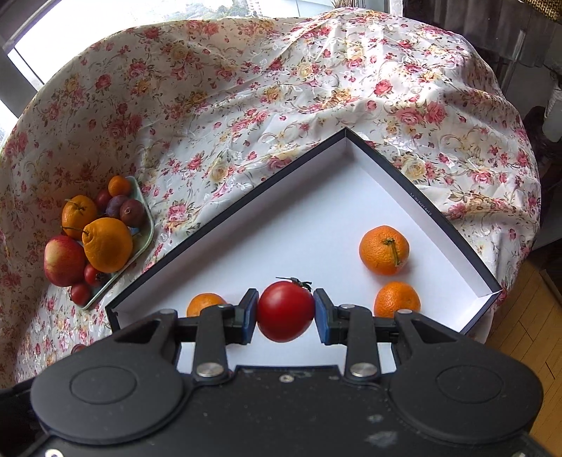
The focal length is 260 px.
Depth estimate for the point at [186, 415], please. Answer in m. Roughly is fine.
approximately 0.04 metres

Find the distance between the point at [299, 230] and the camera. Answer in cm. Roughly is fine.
approximately 26 centimetres

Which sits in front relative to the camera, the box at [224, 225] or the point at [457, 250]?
the point at [457, 250]

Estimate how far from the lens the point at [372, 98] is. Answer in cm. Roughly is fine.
approximately 27 centimetres

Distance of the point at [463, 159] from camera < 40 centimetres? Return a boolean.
true

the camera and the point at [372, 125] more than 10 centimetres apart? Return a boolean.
true

